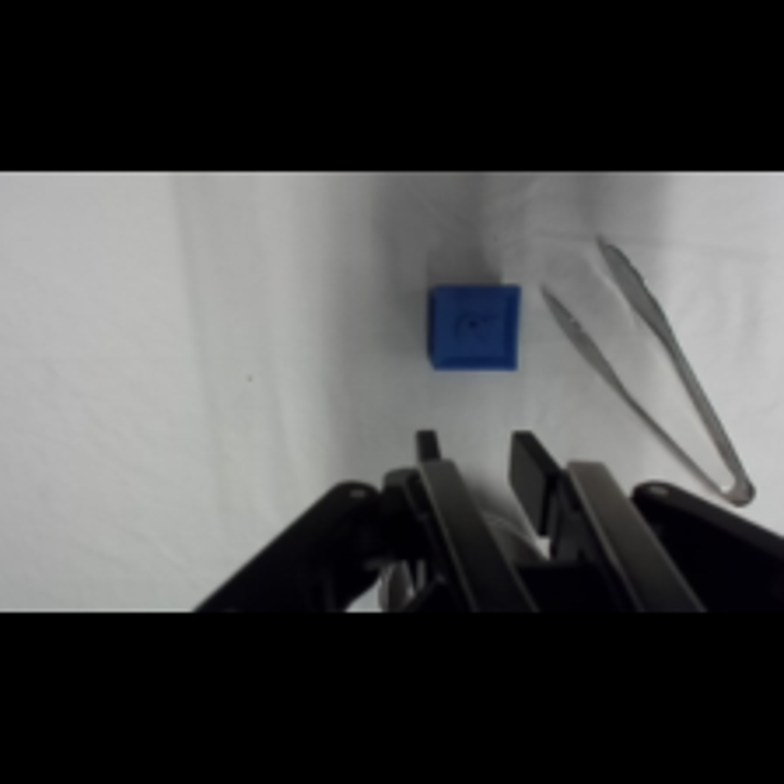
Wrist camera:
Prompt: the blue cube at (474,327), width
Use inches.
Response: 2.3 inches.

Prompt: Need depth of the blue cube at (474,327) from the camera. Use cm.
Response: 28.2 centimeters.

